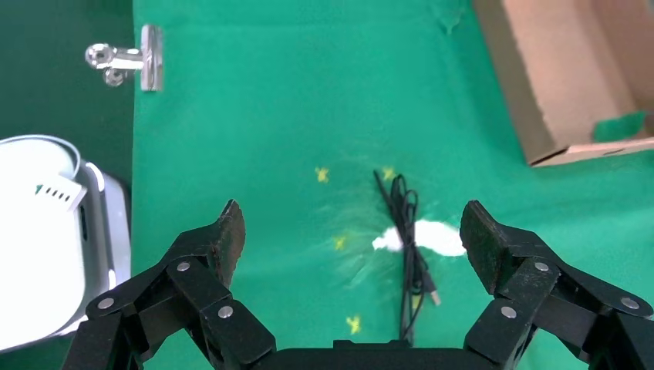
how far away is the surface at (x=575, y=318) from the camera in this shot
~9.2 centimeters

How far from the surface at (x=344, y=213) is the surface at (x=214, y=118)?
~15.8 centimeters

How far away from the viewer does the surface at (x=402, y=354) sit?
~6.8 centimeters

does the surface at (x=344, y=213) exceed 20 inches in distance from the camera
no

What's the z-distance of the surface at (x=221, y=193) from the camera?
~31.2 centimeters

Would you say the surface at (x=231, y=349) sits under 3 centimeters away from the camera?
no

